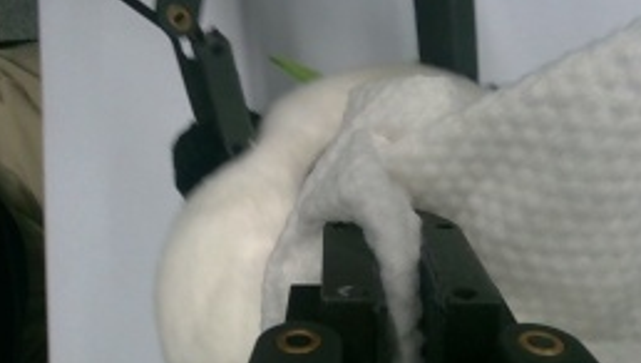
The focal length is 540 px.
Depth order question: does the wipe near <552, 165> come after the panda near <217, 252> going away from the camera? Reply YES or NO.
NO

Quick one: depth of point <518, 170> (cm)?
Around 10.1 centimetres.

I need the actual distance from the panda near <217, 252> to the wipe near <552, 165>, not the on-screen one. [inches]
~2.8 inches

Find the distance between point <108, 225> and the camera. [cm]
I'd estimate 23.1 centimetres.

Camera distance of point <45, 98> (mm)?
Point <45, 98> sits about 252 millimetres away.

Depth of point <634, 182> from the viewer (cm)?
The camera is 9.6 centimetres from point <634, 182>.

